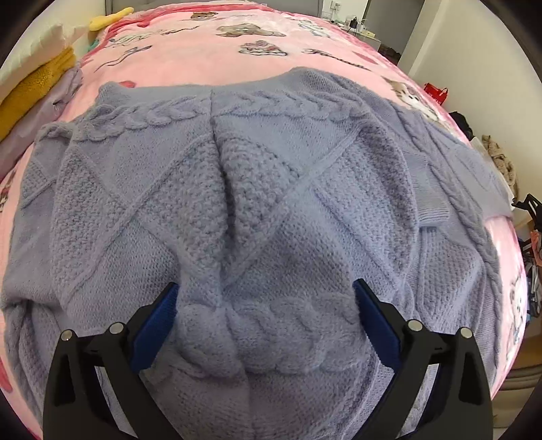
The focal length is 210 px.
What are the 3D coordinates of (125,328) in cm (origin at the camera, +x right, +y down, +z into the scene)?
(-5.5, 3.9, 6.0)

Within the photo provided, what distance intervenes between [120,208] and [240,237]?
0.285 ft

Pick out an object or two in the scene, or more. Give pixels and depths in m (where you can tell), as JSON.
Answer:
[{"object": "large lavender cable-knit sweater", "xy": [271, 189]}, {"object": "pink blanket", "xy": [216, 57], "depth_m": 0.284}]

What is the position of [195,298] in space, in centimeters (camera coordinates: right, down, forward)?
(-3.5, 3.4, 9.1)

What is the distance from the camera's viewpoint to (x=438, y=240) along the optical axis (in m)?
0.144

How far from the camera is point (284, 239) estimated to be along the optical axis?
10.3cm

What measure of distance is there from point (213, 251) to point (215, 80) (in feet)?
0.901

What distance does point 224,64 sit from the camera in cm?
26.9

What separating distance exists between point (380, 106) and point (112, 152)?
1.026 feet

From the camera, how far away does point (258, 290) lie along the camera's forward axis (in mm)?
102

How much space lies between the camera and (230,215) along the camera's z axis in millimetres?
107

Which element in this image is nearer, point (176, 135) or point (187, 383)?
point (187, 383)

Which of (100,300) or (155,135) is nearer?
(100,300)

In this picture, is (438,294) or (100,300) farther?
(438,294)

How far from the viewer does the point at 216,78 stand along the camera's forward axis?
0.248 m

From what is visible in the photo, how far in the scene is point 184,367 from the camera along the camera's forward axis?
0.269 feet

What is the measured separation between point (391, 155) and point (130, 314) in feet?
0.698

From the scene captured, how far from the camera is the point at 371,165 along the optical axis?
5.73 inches
